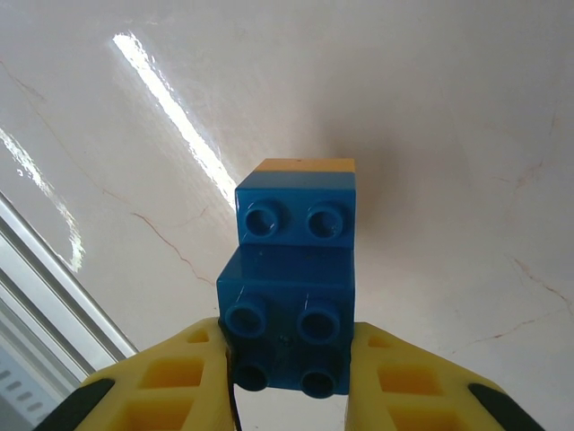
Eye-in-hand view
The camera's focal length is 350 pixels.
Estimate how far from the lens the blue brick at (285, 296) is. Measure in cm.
It's roughly 8.2 centimeters from the lens.

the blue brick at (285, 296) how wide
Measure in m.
Probably around 0.031 meters.

